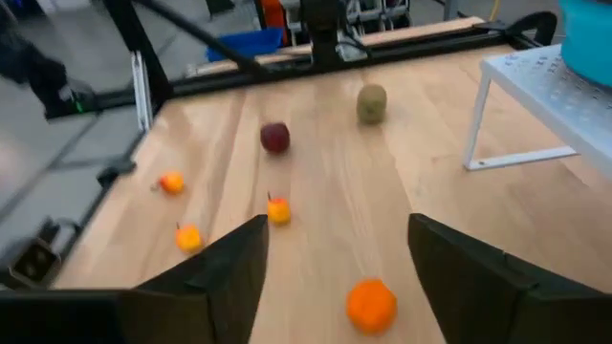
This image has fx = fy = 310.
In the comparison between the point at x=332, y=17 and the point at x=513, y=148, the closer to the camera is the point at x=513, y=148.
The point at x=55, y=16 is at a depth of 5.05 metres.
The point at x=36, y=210 lies at roughly 1.78 metres from the camera.
Looking through the camera, the point at x=106, y=49 is about 3.44 metres away.
Along the camera's viewing axis, the point at x=600, y=216 is 0.30 metres out.
The z-distance from the camera to the point at x=29, y=130 is 2.71 metres.
The Euclidean distance from the point at x=29, y=130 to the point at x=600, y=216 measures 3.69 metres.
